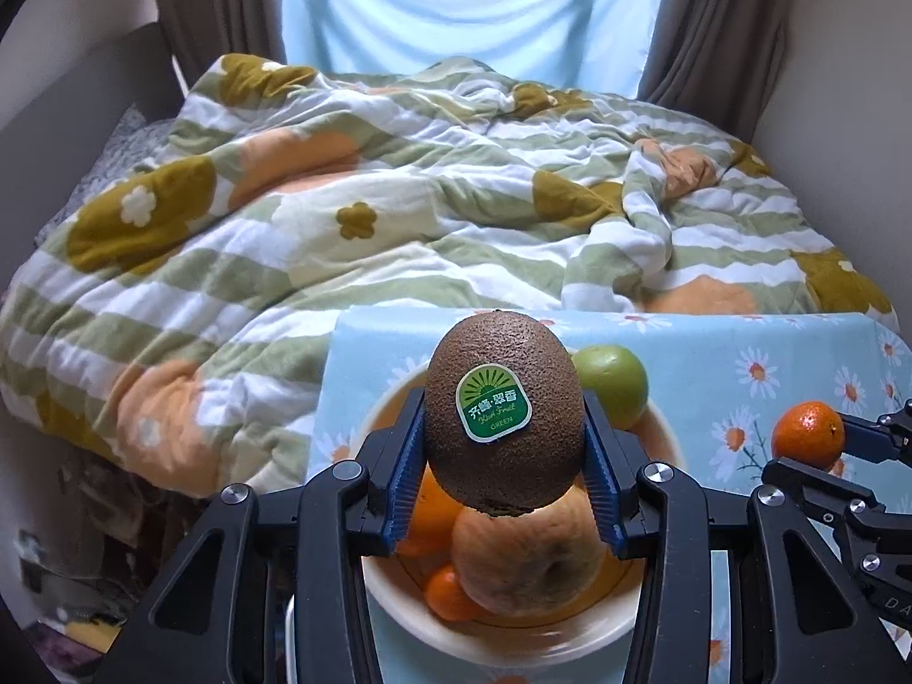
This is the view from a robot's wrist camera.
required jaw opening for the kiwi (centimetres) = 4.4
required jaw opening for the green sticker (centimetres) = 1.8
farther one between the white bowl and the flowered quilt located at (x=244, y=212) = flowered quilt
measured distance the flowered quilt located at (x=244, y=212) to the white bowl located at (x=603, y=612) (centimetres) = 69.6
